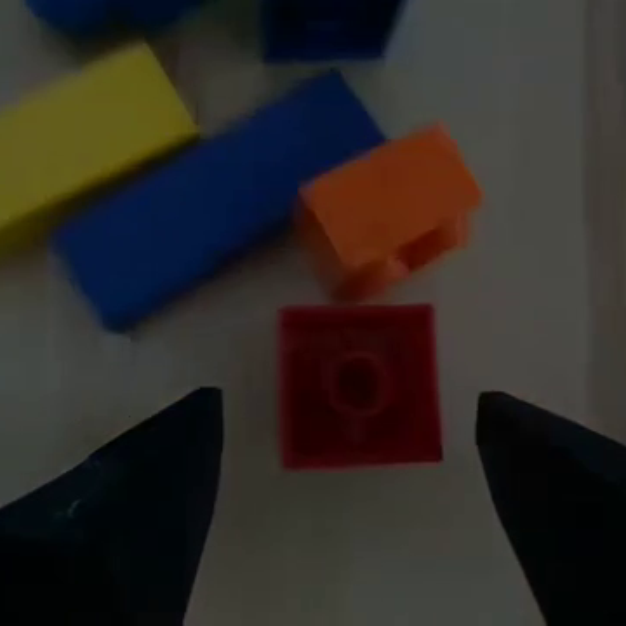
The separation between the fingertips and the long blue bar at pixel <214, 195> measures 0.055 m.
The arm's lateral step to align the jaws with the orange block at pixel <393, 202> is 0.007 m to the right.
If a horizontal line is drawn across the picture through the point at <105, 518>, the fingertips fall above it.
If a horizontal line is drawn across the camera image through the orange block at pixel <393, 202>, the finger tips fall below it.
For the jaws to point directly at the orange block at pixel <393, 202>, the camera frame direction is up.
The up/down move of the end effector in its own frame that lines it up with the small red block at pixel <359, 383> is 0.004 m up.
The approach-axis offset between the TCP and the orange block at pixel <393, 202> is 0.014 m.
